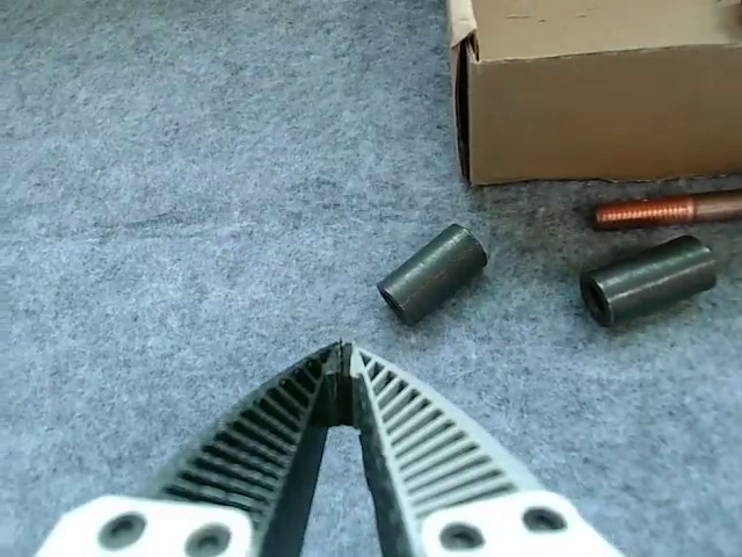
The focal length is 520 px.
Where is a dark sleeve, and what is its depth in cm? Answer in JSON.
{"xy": [434, 274], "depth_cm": 16.4}
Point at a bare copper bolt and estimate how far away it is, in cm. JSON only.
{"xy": [667, 210], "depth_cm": 16.7}
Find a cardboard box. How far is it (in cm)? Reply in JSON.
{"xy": [580, 105], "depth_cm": 14.6}
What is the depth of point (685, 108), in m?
0.145
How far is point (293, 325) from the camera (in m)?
0.180
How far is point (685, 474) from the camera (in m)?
0.142
